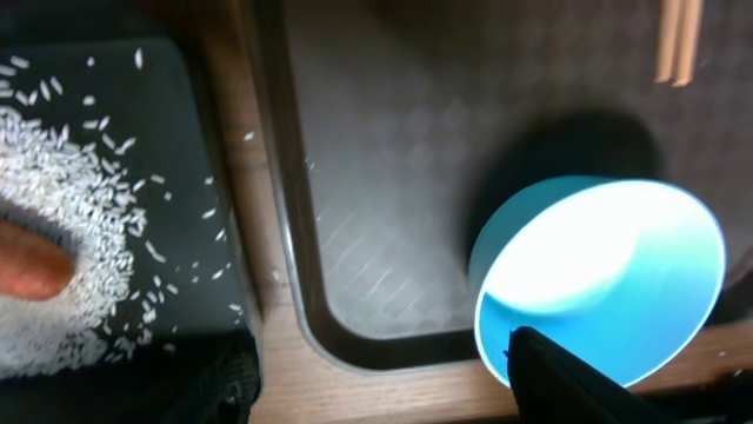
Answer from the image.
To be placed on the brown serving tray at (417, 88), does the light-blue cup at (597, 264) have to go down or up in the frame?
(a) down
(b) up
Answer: b
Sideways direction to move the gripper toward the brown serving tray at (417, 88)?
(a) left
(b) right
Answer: b
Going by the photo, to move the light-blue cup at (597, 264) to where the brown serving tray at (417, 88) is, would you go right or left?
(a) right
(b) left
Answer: b
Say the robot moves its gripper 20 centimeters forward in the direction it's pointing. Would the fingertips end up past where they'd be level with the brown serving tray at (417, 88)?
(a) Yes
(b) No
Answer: a
